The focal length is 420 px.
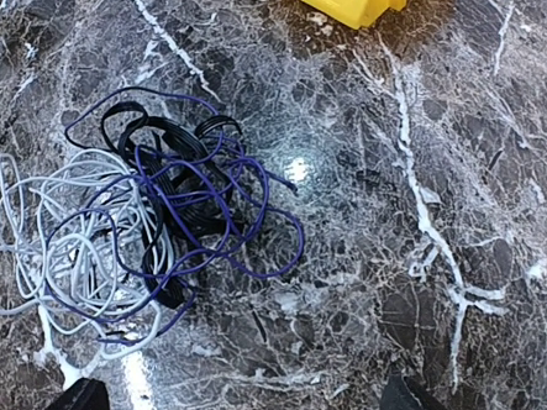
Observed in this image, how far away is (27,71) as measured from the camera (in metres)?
0.32

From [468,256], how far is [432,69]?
0.12 metres

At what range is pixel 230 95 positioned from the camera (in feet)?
0.89

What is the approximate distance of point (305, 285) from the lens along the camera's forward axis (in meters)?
0.22

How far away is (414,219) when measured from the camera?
22.1cm

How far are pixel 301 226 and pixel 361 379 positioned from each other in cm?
8.7

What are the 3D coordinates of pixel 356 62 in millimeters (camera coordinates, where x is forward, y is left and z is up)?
(268, -56, 94)

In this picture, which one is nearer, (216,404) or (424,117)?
(216,404)

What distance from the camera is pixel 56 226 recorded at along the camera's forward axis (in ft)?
0.83

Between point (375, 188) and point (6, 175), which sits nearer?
point (375, 188)

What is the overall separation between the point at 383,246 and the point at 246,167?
91mm

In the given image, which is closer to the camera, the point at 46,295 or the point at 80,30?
the point at 46,295

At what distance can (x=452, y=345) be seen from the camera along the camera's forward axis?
192mm

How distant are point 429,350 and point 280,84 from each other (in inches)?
7.22

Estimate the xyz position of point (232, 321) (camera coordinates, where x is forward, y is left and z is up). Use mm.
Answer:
(214, 21, -61)

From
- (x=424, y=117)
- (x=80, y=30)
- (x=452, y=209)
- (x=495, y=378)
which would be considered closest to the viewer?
(x=495, y=378)

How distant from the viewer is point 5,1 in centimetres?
39.0

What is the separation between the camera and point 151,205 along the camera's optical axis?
232 mm

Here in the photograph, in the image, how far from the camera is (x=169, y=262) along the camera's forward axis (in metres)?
0.22

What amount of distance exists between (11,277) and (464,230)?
11.06 inches

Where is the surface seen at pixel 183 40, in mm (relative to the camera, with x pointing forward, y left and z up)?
(302, 68, 126)

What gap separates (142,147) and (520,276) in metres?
0.22

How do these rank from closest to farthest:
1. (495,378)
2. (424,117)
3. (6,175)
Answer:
(495,378)
(424,117)
(6,175)
